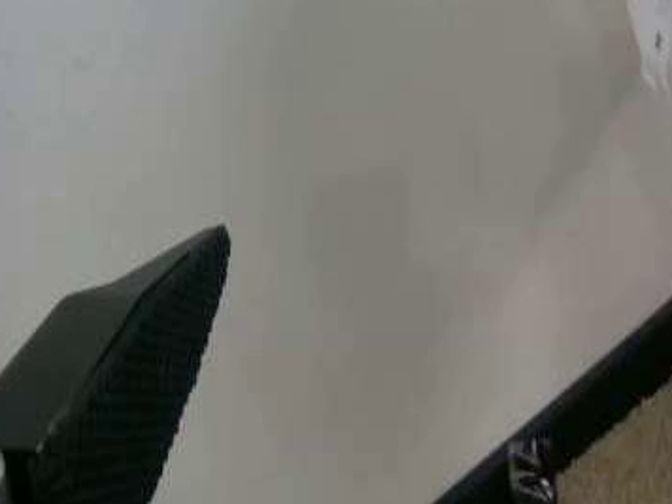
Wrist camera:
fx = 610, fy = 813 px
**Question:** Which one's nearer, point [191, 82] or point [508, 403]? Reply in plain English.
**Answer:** Closer: point [191, 82]

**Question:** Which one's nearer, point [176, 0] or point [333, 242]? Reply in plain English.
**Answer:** Closer: point [176, 0]

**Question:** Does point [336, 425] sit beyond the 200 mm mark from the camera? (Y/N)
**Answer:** Y.

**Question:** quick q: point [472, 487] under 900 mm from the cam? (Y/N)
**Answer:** Y.

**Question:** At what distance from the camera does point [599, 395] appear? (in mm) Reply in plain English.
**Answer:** 473 mm from the camera.

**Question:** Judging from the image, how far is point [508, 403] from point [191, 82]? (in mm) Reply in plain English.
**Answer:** I get 291 mm.

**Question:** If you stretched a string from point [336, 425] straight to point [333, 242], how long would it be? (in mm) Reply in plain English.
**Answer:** Estimated: 108 mm.

